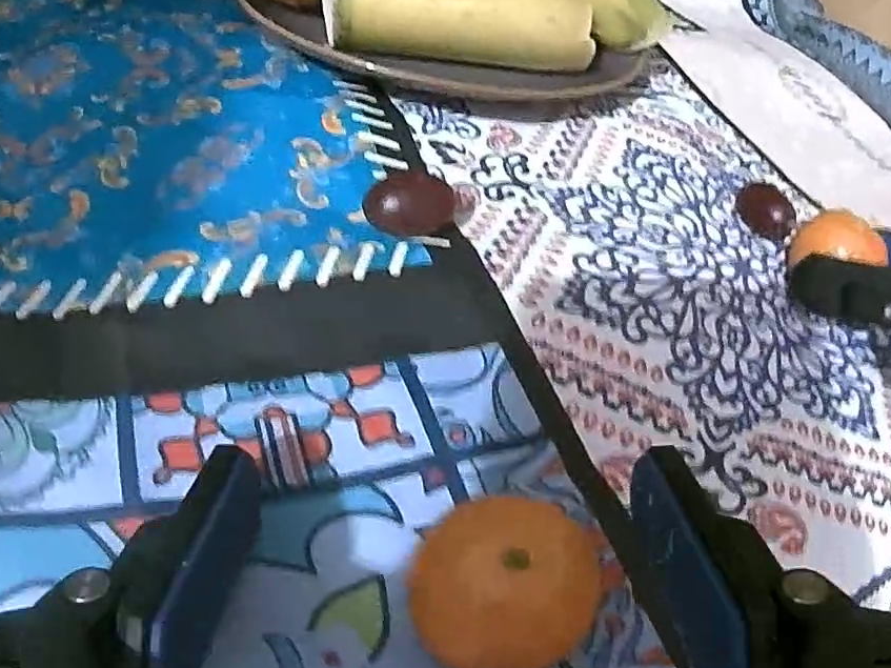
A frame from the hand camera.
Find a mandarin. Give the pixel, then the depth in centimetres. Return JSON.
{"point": [503, 585], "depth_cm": 9.3}
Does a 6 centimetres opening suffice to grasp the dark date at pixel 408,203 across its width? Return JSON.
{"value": true}
